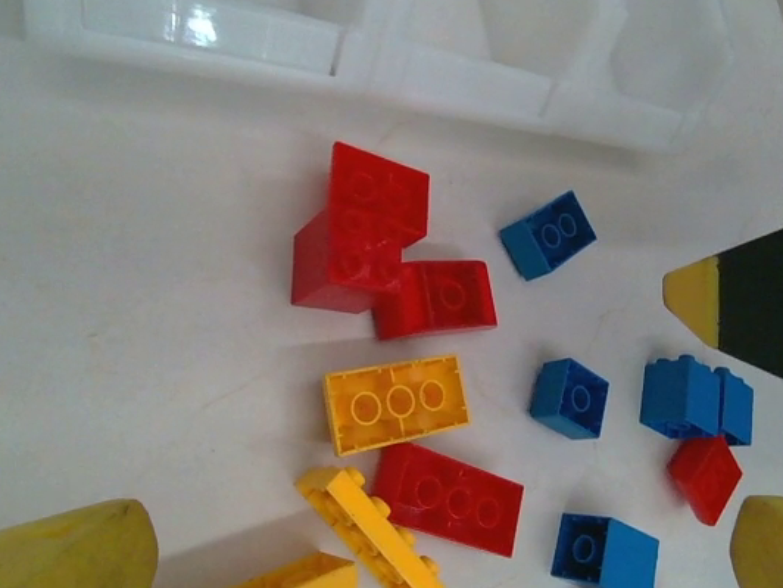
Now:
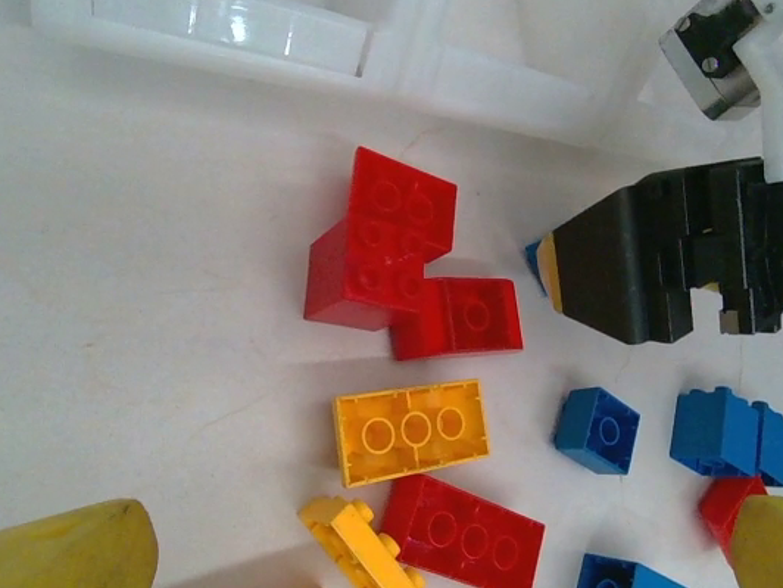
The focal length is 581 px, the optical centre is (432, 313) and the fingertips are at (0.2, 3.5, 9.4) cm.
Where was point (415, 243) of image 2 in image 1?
[393, 230]
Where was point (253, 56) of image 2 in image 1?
[233, 60]
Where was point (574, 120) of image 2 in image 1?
[537, 109]
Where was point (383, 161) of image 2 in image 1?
[358, 154]
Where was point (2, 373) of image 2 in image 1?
[12, 365]
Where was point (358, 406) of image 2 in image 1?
[346, 381]
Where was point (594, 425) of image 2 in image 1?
[566, 394]
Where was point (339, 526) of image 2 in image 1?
[334, 490]
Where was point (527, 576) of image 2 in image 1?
[509, 533]
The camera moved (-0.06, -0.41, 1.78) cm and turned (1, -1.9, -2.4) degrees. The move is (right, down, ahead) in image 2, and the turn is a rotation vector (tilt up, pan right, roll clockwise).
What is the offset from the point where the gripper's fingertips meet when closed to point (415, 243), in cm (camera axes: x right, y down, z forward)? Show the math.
In image 1: (393, 230)
Lens distortion: small
Corrected for the turn = (393, 230) rotated by (-1, 1.9, 2.4) degrees = (416, 239)
Disparity in y = 239 - 243 = -4 px, too small to triangulate
Depth by eye: about 21.3 cm
Right of the camera = (x - centre x) * depth / focal length = (415 - 432) * 21.3 / 581 = -0.6 cm
Down from the camera = (y - centre y) * depth / focal length = (243 - 313) * 21.3 / 581 = -2.6 cm
From the fingertips = (right, down, depth) - fingertips = (-0.6, -2.6, 21.3) - (0.2, 3.5, 9.4) = (-0.8, -6.1, 11.9) cm
Would closing now pinch that exact spot? no
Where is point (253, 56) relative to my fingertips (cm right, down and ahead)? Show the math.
In image 1: (233, 60)
Lens distortion: small
Corrected for the turn = (233, 60) rotated by (-1, 1.9, 2.4) degrees = (266, 67)
Disparity in x = 266 - 253 = 13 px
Pixels from centre = 266 - 432 = -166 px
Depth = (focal length * move right - pixels from centre * move ahead) / disparity = (581 * (-0.06) - (-166) * 1.78) / 13 = (-34.86 - (-295.48)) / 13 = 260.62 / 13 = 20.0 cm
Right of the camera = (x - centre x) * depth / focal length = (253 - 432) * 20.0 / 581 = -6.2 cm
Down from the camera = (y - centre y) * depth / focal length = (56 - 313) * 20.0 / 581 = -8.8 cm
From the fingertips = (right, down, depth) - fingertips = (-6.2, -8.8, 20.0) - (0.2, 3.5, 9.4) = (-6.4, -12.3, 10.6) cm
Would closing now pinch that exact spot? no
